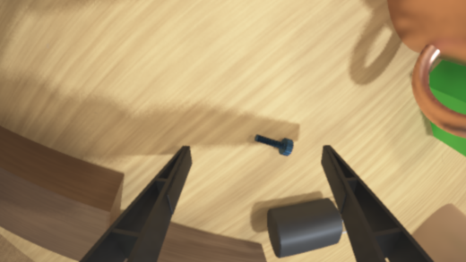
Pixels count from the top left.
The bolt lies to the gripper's right.
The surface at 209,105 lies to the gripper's left.
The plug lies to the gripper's right.
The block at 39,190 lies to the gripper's left.
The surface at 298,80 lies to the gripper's right.
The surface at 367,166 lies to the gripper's right.
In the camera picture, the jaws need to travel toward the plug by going down.
